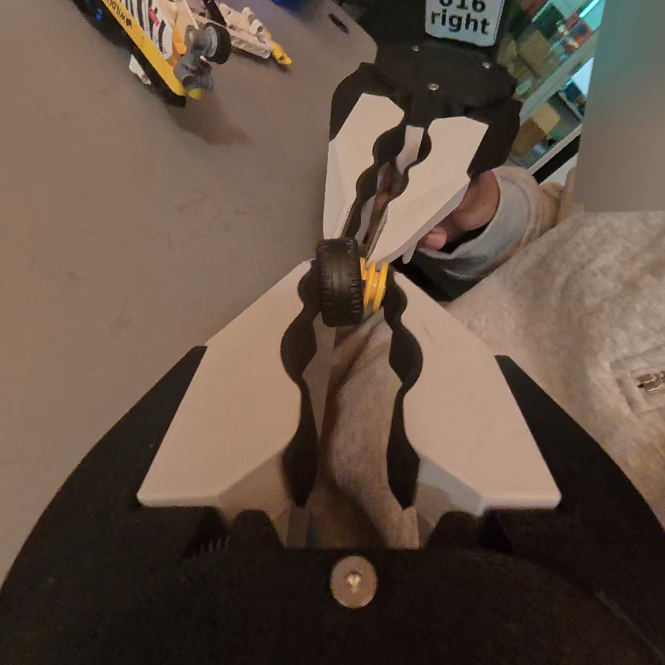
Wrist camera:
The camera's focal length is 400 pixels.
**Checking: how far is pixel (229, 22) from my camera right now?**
I'd say 29.9cm.

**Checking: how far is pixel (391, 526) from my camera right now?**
I'd say 16.0cm.

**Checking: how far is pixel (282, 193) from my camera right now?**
I'd say 24.7cm.

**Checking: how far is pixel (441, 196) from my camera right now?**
I'd say 15.6cm.

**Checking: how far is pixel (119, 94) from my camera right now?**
I'd say 20.8cm.

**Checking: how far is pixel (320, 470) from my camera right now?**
I'd say 17.1cm.

